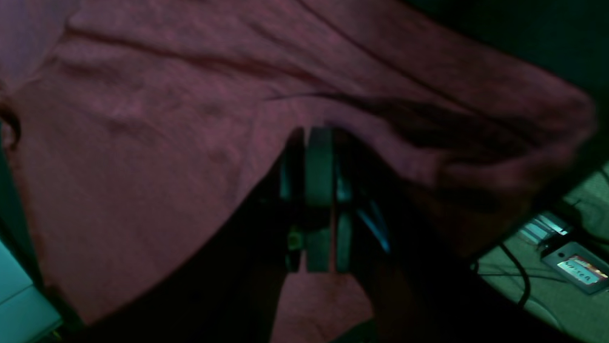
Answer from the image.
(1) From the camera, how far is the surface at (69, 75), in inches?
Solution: 8.3
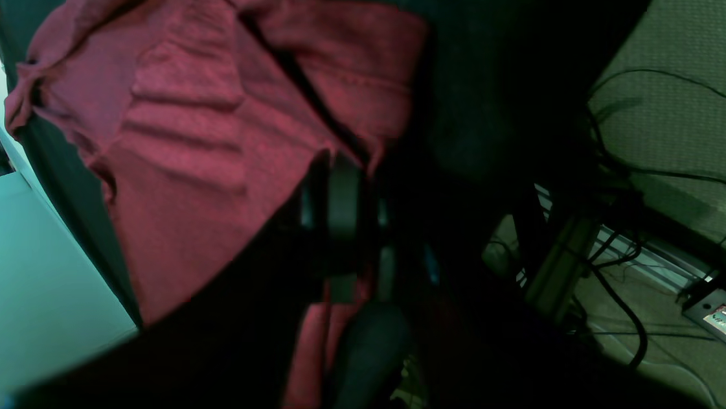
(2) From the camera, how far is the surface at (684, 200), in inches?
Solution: 26.0
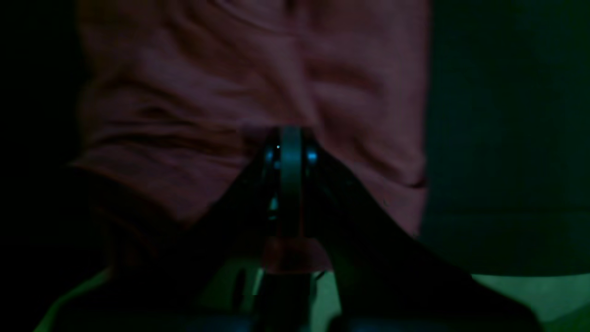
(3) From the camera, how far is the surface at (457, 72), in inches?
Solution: 5.6
